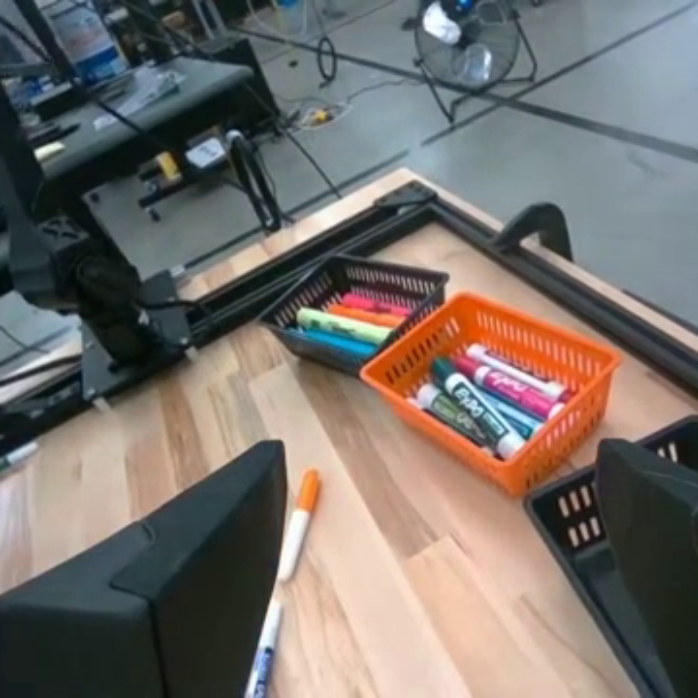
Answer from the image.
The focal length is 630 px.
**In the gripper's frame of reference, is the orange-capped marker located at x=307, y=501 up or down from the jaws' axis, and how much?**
206 millimeters down

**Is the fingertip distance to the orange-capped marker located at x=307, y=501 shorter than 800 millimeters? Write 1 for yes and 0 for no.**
1

